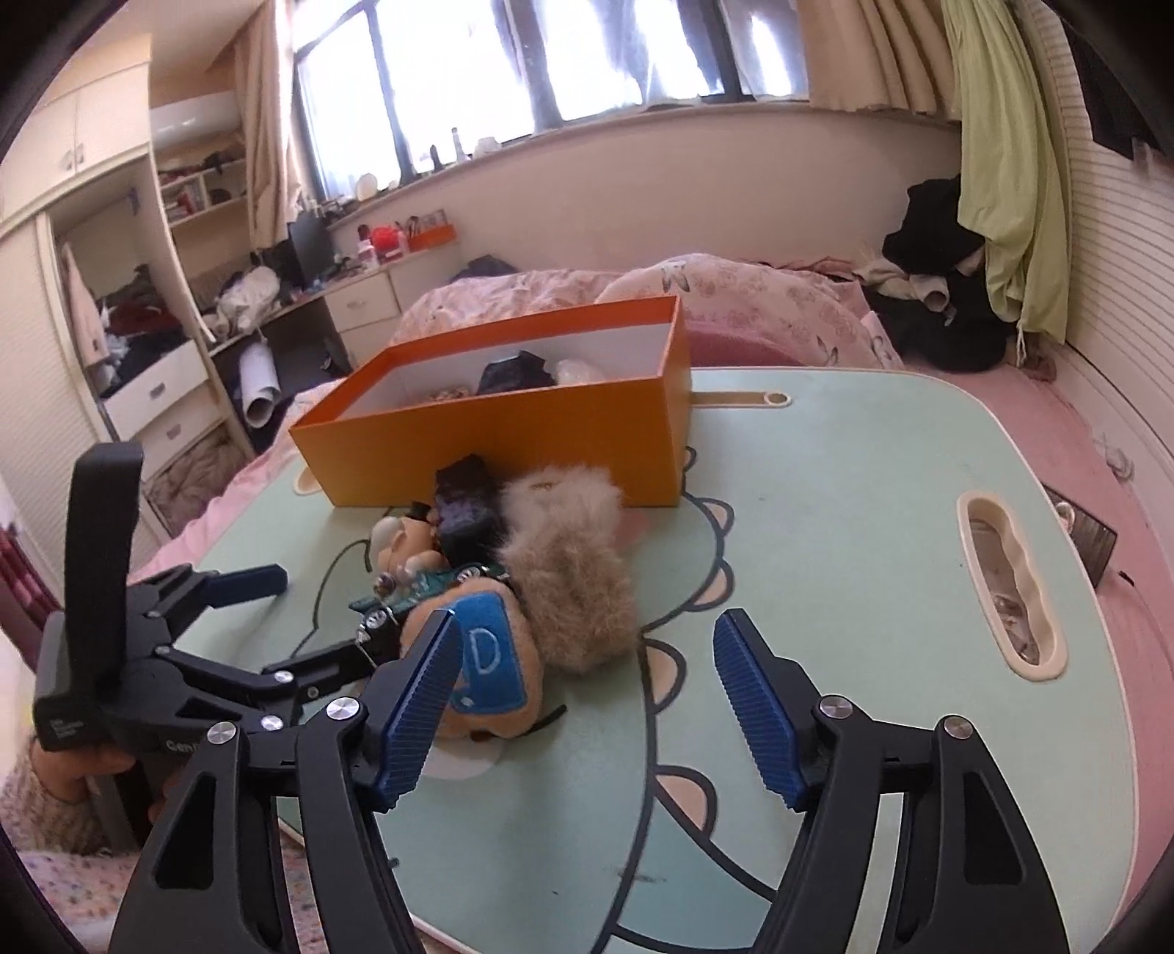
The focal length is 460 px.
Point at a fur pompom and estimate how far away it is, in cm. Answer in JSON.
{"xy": [572, 581], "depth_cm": 15.2}
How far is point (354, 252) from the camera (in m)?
1.66
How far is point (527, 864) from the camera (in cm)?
10.7
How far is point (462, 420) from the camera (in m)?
0.21
